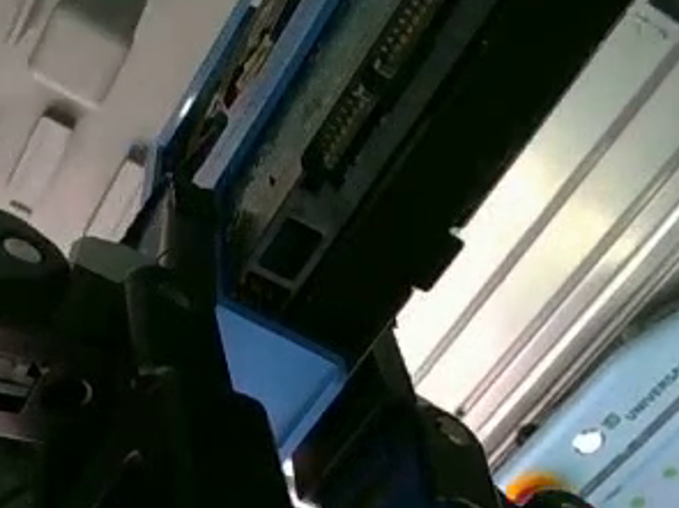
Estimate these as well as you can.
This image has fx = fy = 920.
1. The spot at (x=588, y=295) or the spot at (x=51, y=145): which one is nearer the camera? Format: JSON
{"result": "spot at (x=51, y=145)"}
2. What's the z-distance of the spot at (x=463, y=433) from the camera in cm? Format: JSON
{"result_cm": 13}
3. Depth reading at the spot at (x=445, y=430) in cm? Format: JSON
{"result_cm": 12}
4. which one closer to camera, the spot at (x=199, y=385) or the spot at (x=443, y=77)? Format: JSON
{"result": "spot at (x=199, y=385)"}
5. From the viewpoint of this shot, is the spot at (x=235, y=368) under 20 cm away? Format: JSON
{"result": true}
